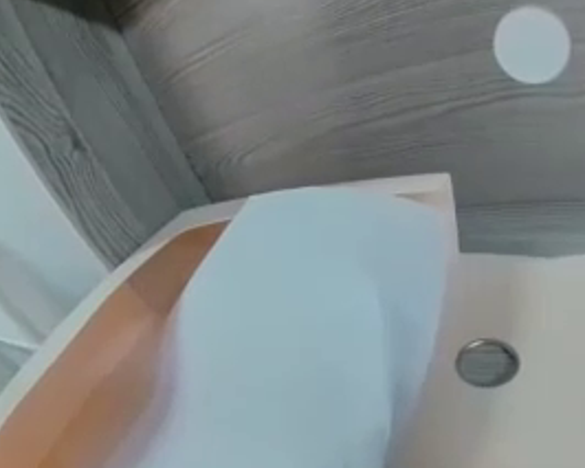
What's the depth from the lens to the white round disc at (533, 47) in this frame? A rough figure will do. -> about 17 cm
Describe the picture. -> A pale, smooth-looking object sits in front of an orange-brown surface with a white edge, with grey panels behind it and a metal fitting on a white surface to the right.
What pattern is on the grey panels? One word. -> Woodgrain
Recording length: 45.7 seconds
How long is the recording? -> The recording is 45.7 seconds long.
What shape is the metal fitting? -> The metal fitting is round.
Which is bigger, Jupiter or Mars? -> Jupiter is bigger.
